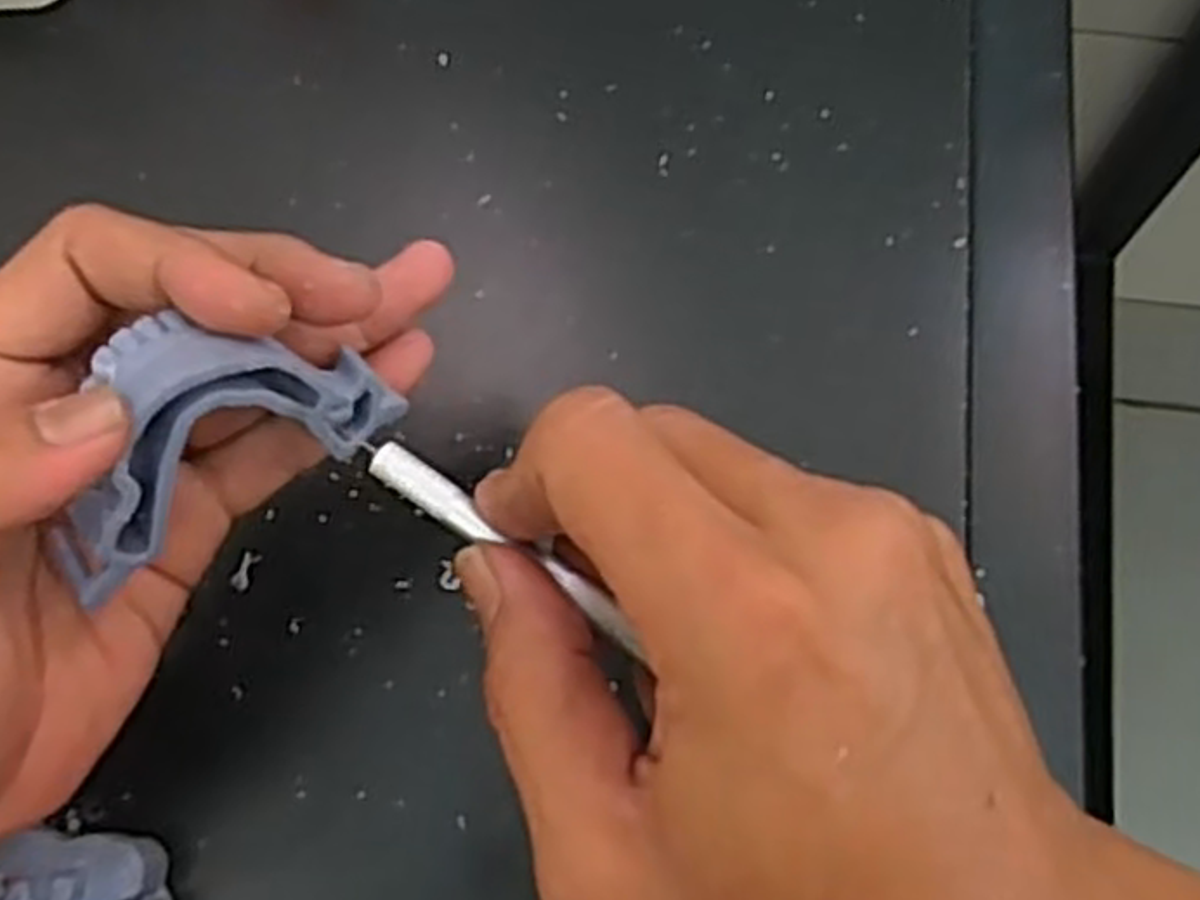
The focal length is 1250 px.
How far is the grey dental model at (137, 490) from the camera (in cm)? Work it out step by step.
Edge pixels: (52, 558), (377, 371)
Real span ≈ 8.2 cm
Span in pixels = √((377 - 52)² + (558 - 371)²) = 375 px
Depth = focal length × real span / span in pixels = 1250 × 8.2 / 375 = 27.3 cm
